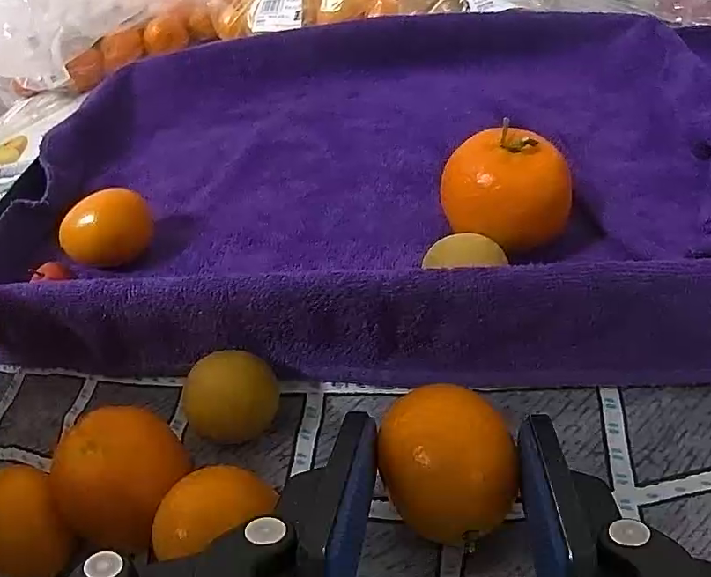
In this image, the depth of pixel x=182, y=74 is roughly 30.4 cm.
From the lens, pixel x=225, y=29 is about 40.4 cm away.
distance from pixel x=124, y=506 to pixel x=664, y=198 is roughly 20.6 cm
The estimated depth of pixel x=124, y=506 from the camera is 11.8 cm.
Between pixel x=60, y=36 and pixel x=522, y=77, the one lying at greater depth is pixel x=60, y=36.
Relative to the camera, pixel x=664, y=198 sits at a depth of 18.1 cm.
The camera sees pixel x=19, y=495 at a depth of 11.9 cm.
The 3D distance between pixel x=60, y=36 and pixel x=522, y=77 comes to 35.3 cm.
